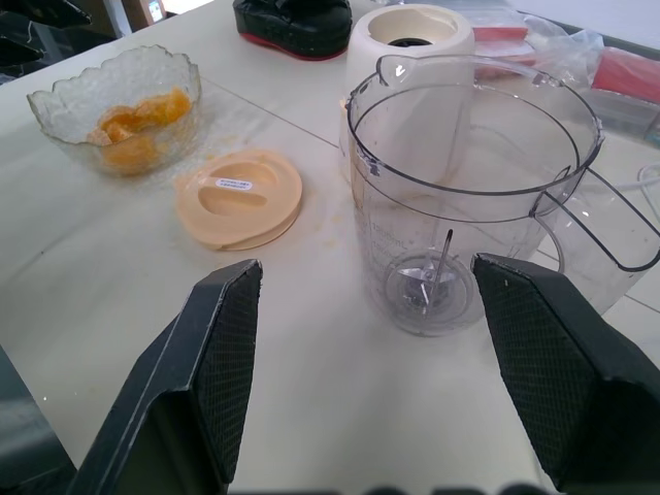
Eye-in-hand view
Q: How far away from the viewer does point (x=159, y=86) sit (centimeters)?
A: around 51.6 cm
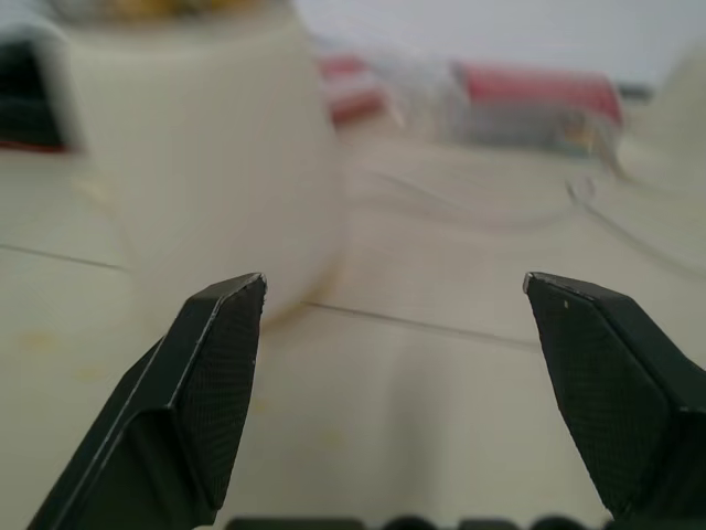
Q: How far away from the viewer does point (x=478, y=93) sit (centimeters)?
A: around 40.6 cm
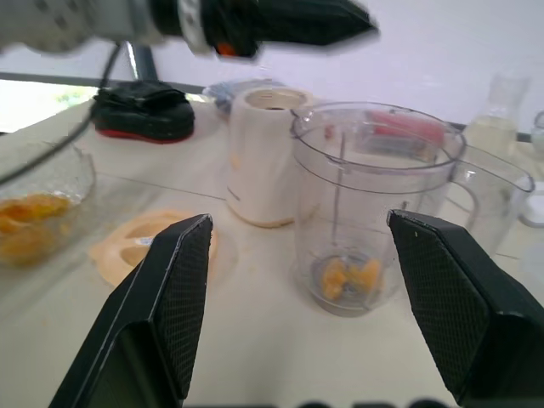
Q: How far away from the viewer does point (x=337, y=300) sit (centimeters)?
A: around 31.3 cm
